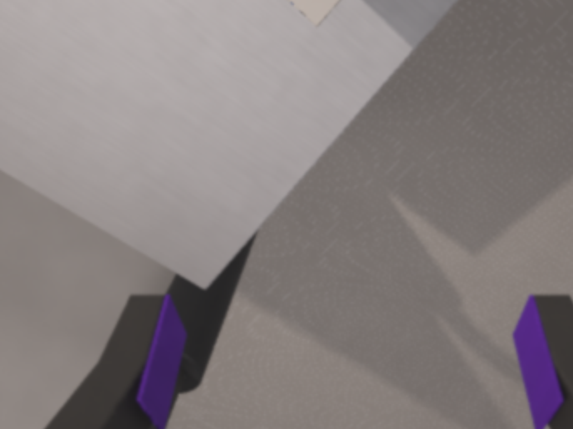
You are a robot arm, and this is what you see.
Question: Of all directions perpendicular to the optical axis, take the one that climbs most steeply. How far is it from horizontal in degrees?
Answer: 36 deg

